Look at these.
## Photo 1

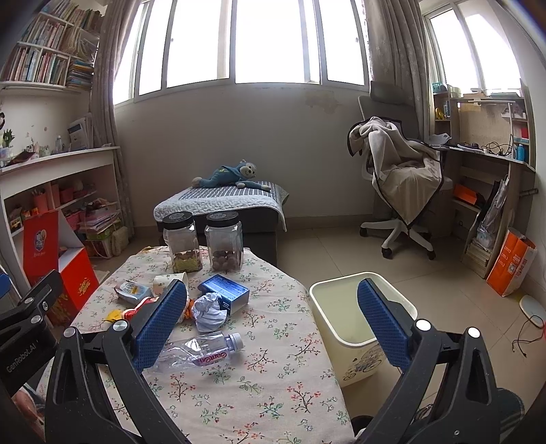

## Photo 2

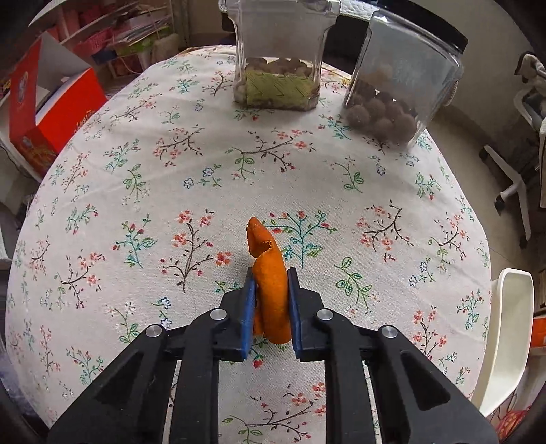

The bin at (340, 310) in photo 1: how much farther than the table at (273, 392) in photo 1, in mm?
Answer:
302 mm.
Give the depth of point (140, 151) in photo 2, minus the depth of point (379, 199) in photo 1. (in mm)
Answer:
-1312 mm.
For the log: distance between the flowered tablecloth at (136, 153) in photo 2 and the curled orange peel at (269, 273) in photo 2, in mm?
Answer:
178 mm.
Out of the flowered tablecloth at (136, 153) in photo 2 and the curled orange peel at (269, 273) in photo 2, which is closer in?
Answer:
The curled orange peel.
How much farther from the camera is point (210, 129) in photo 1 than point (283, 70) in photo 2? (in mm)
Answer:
1103 mm.
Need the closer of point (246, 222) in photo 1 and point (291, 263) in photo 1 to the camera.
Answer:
Point (246, 222) in photo 1.
